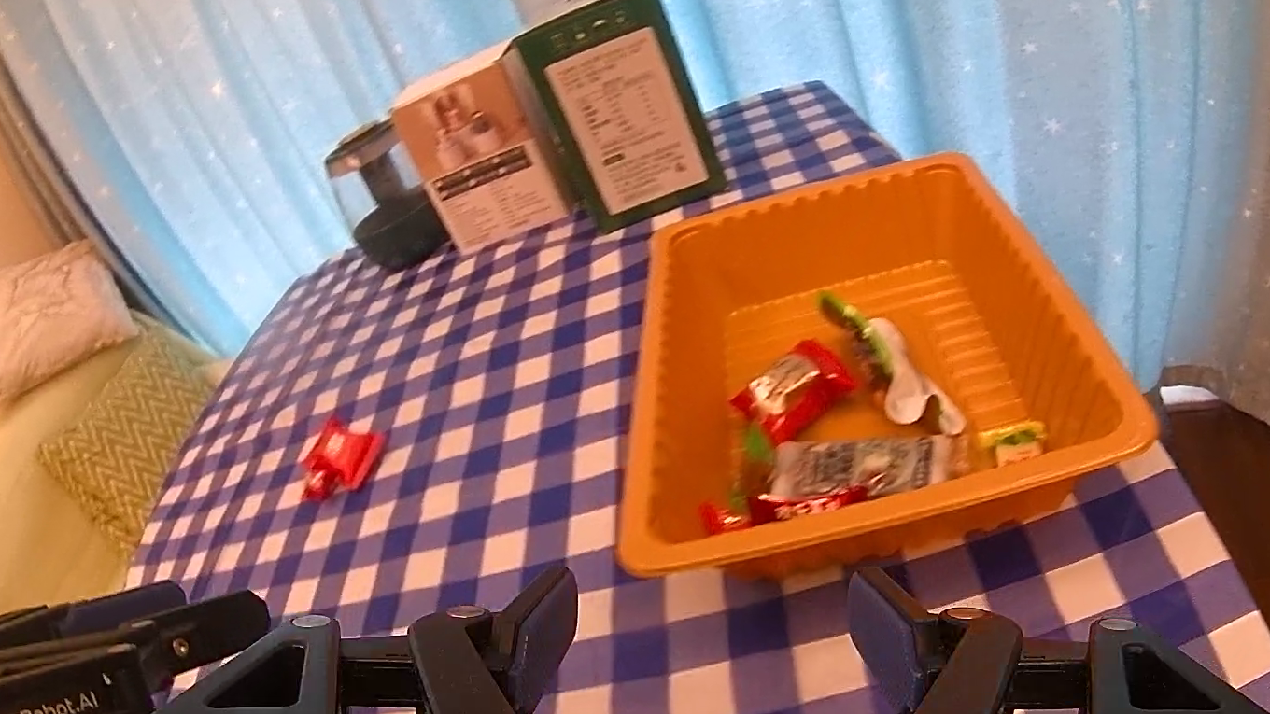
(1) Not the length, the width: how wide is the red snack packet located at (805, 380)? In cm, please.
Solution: 3.6 centimeters, roughly.
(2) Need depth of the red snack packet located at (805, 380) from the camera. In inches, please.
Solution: The depth is 14.1 inches.
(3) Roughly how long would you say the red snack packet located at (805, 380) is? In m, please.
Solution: Around 0.058 meters, longest side.
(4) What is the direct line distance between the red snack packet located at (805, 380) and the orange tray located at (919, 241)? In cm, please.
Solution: 15.6 centimeters or so.
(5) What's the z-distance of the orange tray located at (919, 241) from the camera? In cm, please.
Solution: Estimated at 44.1 centimeters.
